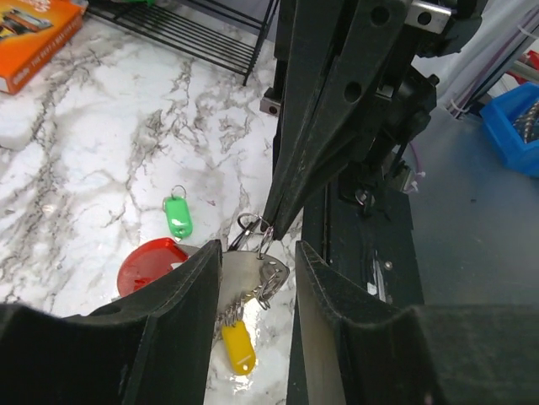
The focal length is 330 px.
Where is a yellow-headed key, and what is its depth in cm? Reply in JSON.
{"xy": [237, 339], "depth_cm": 27.3}
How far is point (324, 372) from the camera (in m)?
0.067
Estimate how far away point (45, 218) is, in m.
0.295
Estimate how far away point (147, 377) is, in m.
0.061
